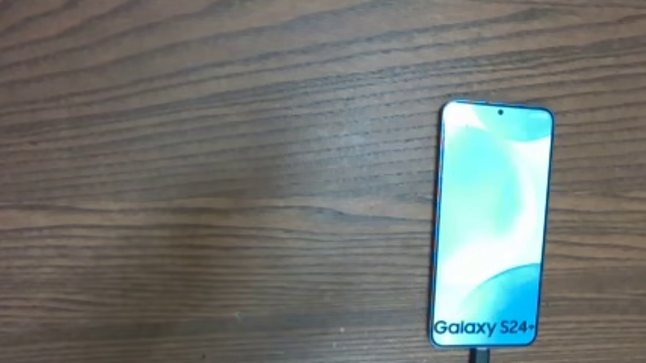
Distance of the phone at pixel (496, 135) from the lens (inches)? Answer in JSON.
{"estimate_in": 12.2}
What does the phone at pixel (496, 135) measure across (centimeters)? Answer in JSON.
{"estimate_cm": 7.5}
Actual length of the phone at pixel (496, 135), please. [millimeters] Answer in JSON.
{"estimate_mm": 157}
